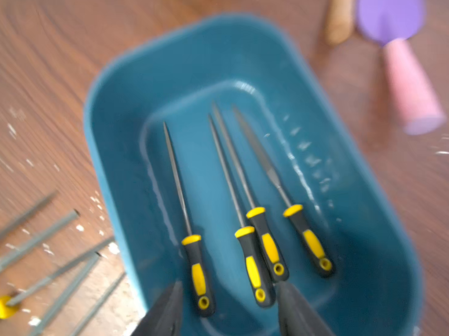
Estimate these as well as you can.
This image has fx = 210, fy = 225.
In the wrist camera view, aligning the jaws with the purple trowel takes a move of 19.6 cm to the right and 14.0 cm up.
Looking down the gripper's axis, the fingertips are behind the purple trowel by 23.5 cm.
